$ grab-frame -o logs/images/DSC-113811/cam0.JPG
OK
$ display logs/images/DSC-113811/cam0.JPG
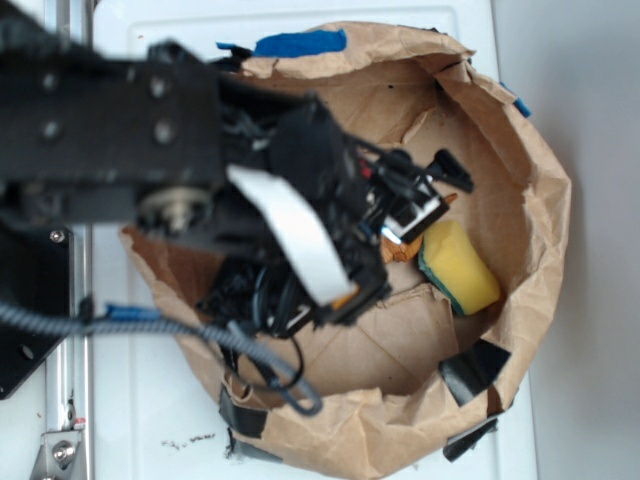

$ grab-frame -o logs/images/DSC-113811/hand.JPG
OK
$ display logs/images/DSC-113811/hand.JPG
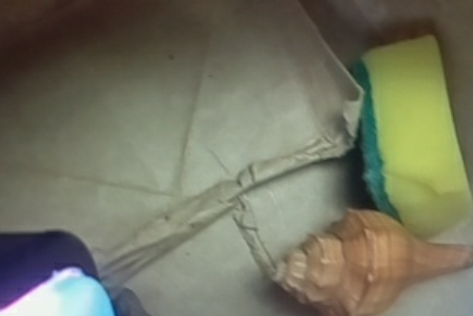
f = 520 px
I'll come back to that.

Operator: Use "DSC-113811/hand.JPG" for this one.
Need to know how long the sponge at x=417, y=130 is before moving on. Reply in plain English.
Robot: around 6.4 centimetres
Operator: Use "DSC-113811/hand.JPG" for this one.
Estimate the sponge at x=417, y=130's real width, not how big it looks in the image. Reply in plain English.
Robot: Just about 2.9 centimetres.
